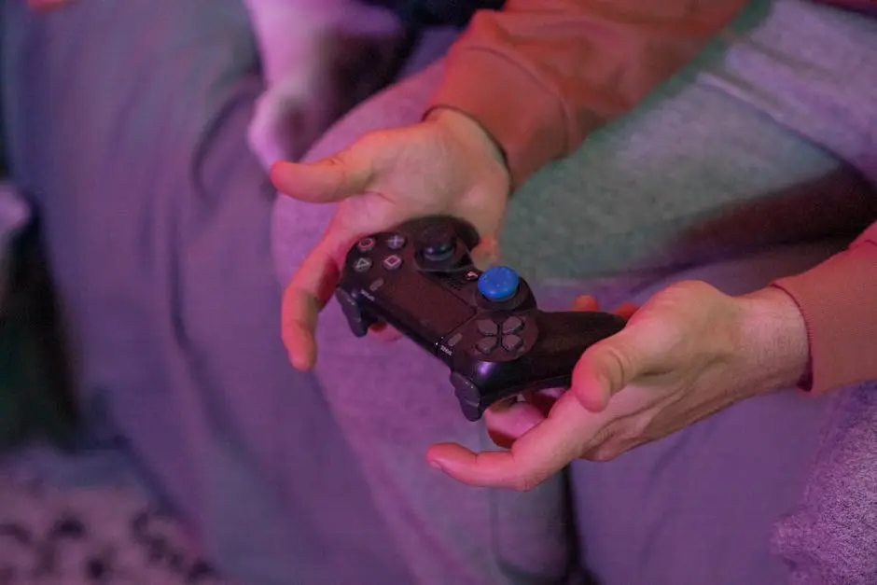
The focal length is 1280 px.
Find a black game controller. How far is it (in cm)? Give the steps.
Location: (464, 311)
Edges: (349, 252), (570, 367)
Span in the image = √((570 − 349)² + (367 − 252)²) = 249 px
True span ≈ 13.3 cm
Distance from the camera = focal length × true span ÷ span in the image = 1280 × 13.3 ÷ 249 = 68.4 cm
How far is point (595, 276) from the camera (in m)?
0.854
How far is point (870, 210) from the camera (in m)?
0.840
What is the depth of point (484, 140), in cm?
82.2
